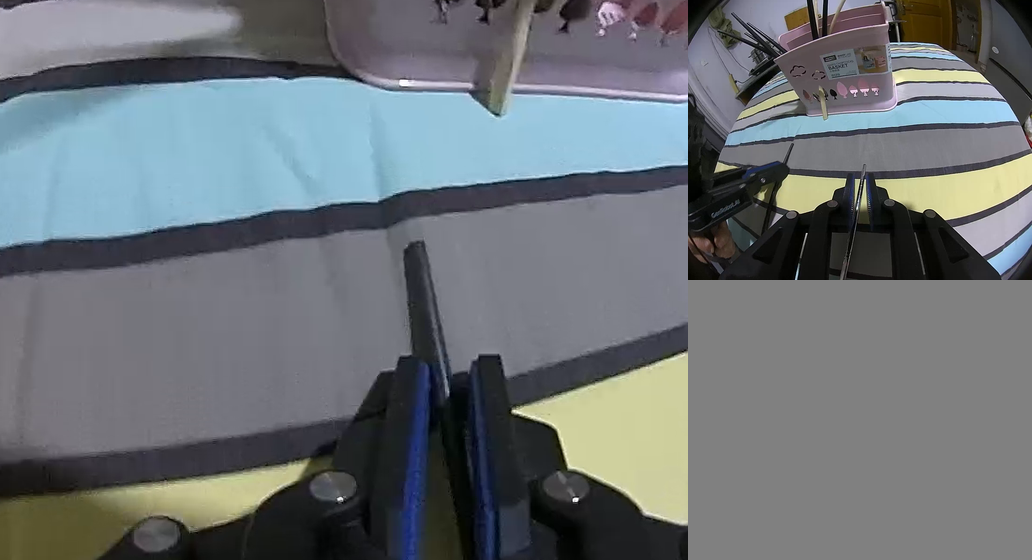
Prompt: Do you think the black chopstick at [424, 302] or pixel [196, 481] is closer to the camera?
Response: pixel [196, 481]

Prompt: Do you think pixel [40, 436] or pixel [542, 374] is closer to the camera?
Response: pixel [40, 436]

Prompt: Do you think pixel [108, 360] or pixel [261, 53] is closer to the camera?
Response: pixel [108, 360]

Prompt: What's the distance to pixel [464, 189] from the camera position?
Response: 150 mm

